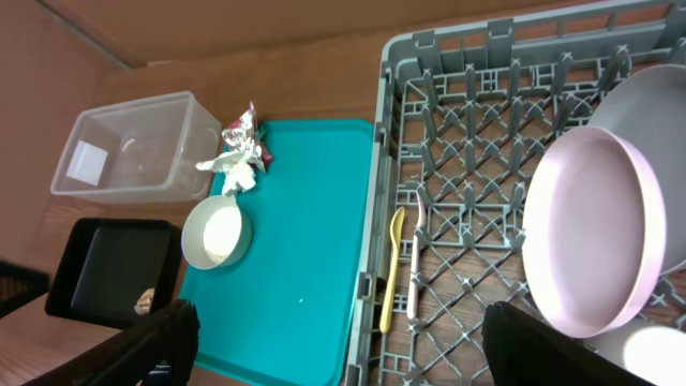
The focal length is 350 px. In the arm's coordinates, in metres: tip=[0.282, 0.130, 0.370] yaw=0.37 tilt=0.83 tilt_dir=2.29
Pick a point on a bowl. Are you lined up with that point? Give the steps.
Bowl: at (594, 208)
Where the gripper would land, going straight down: (446, 316)
Error right in the image ≈ 0.148 m
Error up in the image ≈ 0.093 m
Image right, in the arm's axes = (cos(yaw), sin(yaw)) = (cos(0.37), sin(0.37)) = (0.932, 0.362)
Image up, in the arm's axes = (-sin(yaw), cos(yaw)) = (-0.362, 0.932)
Move = error right · image right + error up · image up = 0.148 · (0.932, 0.362) + 0.093 · (-0.362, 0.932) = (0.104, 0.140) m
Goal = tip + move = (0.282, 0.130) + (0.104, 0.140) = (0.386, 0.270) m
Length of the move = √(0.104² + 0.140²) = 0.174 m
Lined up (within 0.02 m)? 0.174 ≥ 0.02, so no
